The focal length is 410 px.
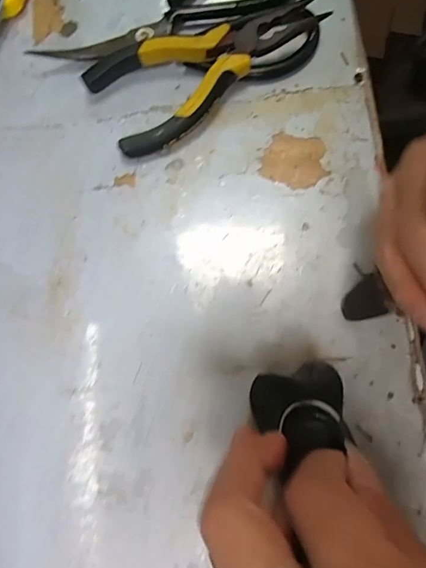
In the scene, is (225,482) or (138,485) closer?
(225,482)

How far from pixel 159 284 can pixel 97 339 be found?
46 mm

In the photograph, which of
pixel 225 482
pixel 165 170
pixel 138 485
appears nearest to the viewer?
pixel 225 482

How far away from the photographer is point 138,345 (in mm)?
237

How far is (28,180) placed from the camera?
250 millimetres

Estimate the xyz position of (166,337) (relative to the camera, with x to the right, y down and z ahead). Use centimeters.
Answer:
(-2.7, 2.9, 23.8)

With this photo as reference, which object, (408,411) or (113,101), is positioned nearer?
(408,411)

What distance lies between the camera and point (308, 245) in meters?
0.24

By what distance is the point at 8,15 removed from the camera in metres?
0.27

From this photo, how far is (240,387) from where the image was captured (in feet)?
0.76

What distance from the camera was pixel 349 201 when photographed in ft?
0.81

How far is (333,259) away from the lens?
0.24 metres

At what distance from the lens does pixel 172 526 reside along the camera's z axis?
222 millimetres

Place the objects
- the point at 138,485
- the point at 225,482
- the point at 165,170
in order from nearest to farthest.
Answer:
the point at 225,482, the point at 138,485, the point at 165,170

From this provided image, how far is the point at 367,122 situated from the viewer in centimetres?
25.3

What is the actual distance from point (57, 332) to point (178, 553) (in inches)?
5.13

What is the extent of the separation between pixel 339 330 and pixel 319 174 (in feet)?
0.31

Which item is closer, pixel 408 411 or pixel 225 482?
pixel 225 482

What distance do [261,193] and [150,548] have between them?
199 mm

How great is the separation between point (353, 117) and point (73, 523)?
11.16 inches

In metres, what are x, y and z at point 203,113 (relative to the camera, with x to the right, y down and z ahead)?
(-0.006, -0.105, 0.241)

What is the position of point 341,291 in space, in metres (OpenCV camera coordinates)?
(0.074, 0.003, 0.239)

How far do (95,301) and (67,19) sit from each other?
205 millimetres
